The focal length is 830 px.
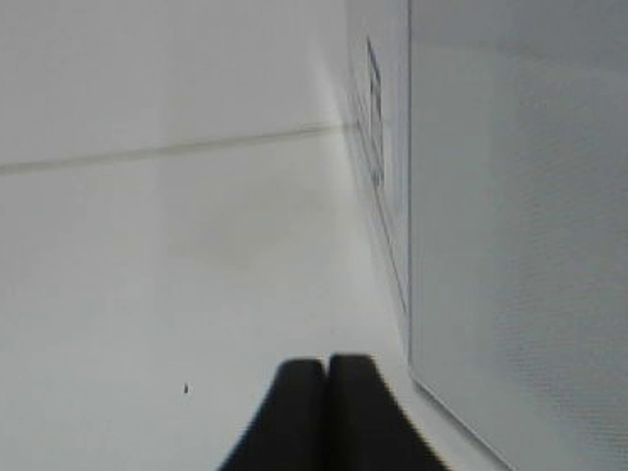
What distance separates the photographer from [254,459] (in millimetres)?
89

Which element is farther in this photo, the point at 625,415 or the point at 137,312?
the point at 137,312

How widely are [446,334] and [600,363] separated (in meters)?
0.093

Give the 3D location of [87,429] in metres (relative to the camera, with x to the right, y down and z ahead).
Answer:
(-0.113, 0.097, 0.419)

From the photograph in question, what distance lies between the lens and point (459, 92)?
285 millimetres

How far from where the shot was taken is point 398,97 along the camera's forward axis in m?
0.316

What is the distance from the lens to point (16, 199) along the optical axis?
58.1 centimetres

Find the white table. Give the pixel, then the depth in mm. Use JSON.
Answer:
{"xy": [95, 332], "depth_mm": 472}

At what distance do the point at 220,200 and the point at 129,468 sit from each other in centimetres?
21.0

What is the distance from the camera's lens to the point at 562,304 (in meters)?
0.285

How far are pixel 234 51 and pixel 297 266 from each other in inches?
11.14

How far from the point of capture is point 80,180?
590 mm

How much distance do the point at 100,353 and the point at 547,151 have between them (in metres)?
0.289

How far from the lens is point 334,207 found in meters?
0.540

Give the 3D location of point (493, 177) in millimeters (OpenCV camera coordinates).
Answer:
(62, -20, 290)

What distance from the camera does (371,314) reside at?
46.2cm

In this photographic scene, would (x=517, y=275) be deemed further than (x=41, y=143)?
No

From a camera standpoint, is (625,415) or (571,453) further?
(571,453)
